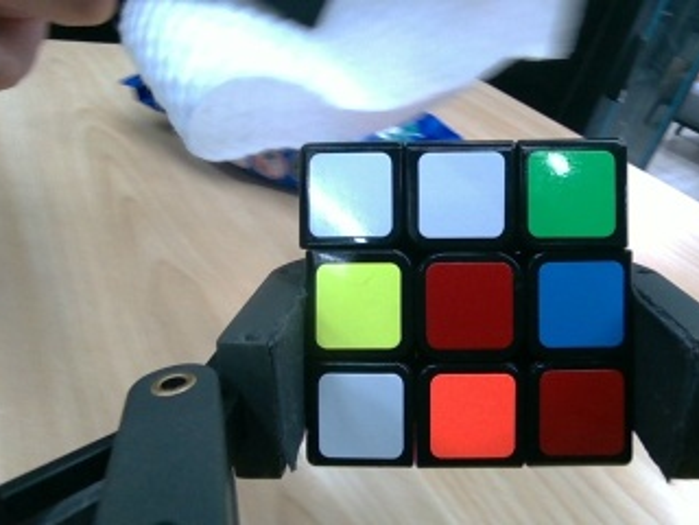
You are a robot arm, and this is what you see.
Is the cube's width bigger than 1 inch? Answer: yes
